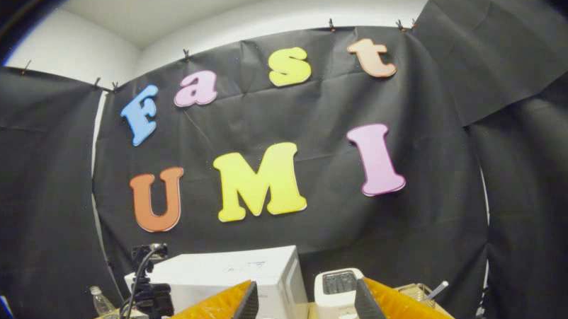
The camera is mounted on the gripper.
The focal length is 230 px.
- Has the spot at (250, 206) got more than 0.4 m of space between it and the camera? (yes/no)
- yes
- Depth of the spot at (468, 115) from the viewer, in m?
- approximately 0.678 m
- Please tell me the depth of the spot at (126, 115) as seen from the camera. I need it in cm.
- approximately 104.9 cm
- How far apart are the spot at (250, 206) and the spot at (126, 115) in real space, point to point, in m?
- approximately 0.948 m
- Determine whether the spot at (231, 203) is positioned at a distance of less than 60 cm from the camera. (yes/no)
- no
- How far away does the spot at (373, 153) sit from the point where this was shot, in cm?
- approximately 81.3 cm
